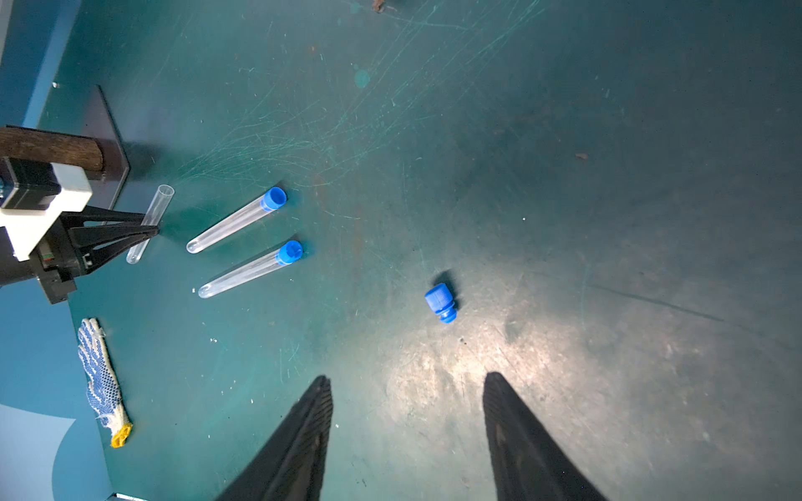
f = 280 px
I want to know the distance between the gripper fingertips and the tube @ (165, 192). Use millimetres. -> 389 millimetres
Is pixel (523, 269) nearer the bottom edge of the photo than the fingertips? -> no
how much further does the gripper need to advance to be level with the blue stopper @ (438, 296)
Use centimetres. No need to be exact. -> 8 centimetres
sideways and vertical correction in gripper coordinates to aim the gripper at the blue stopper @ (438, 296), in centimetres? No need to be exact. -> right by 2 centimetres; down by 2 centimetres
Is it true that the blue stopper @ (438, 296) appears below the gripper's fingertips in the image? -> no
